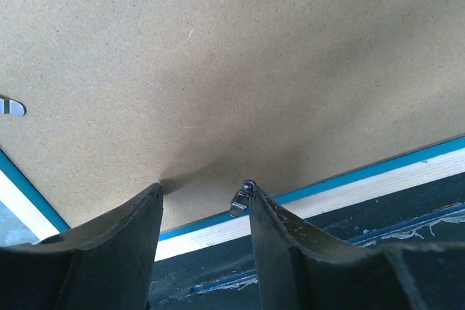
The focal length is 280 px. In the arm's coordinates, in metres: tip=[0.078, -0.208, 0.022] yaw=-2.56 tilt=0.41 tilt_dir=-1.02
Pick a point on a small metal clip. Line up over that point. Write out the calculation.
Small metal clip: pixel (4, 104)
Where the gripper would land: (206, 172)
Gap right in the picture ~ -0.108 m
Gap up in the picture ~ 0.040 m
Picture right, in the arm's axes = (cos(yaw), sin(yaw)) = (cos(-2.56), sin(-2.56)) = (-0.836, -0.549)
Picture up, in the arm's axes = (-sin(yaw), cos(yaw)) = (0.549, -0.836)
Move = gap right * picture right + gap up * picture up = -0.108 * (-0.836, -0.549) + 0.040 * (0.549, -0.836) = (0.112, 0.026) m
New position = tip + move = (0.078, -0.208) + (0.112, 0.026) = (0.190, -0.182) m
Length of the move = sqrt(0.112**2 + 0.026**2) = 0.115 m
Lined up already (within 0.02 m)? 0.115 >= 0.02, so no
